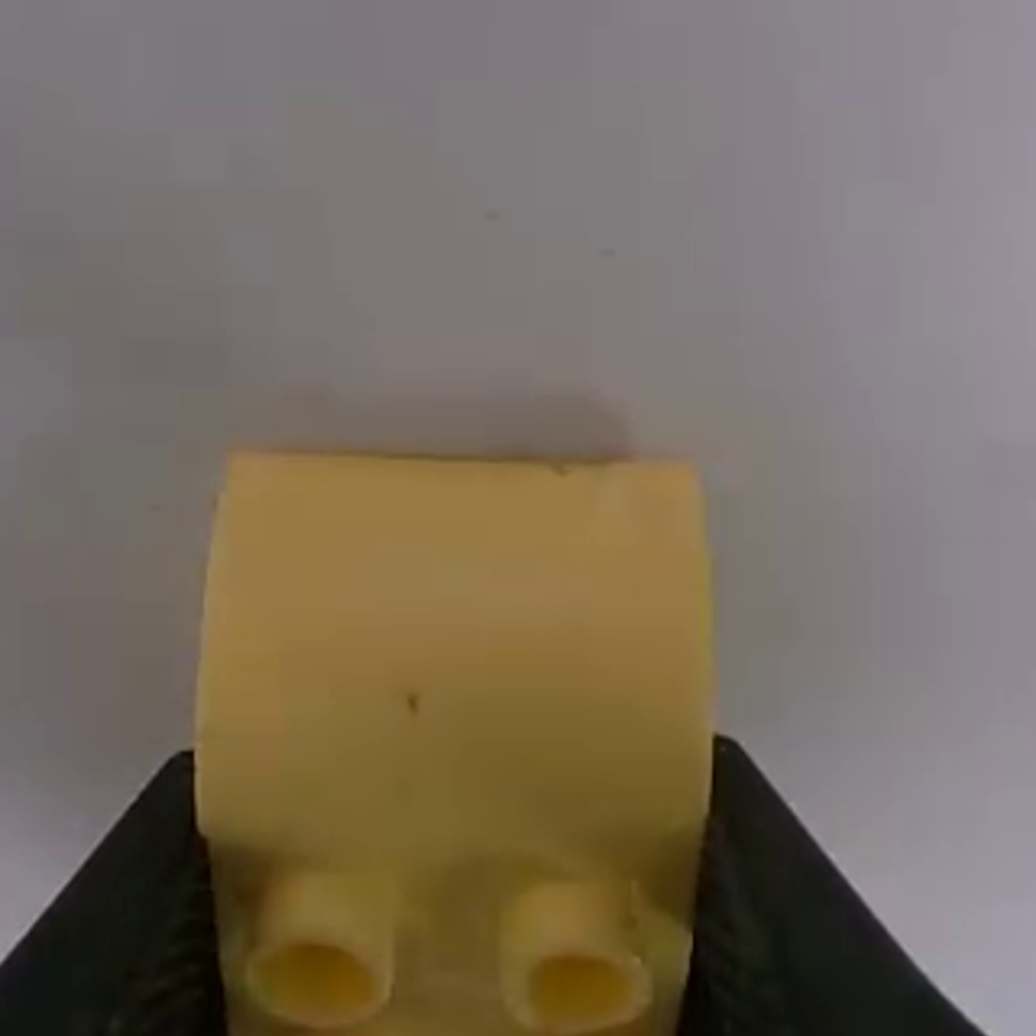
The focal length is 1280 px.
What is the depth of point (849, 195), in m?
0.082
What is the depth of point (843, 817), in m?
0.108
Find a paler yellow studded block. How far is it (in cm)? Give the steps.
Position in the image: (458, 675)
Opposite edges: (199, 783), (707, 783)
Apparent size = 707 - 199 = 508 px
Actual size ≈ 3.2 cm
Depth = focal length × actual size / apparent size = 1280 × 3.2 / 508 = 8.1 cm
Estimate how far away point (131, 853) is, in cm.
7.5
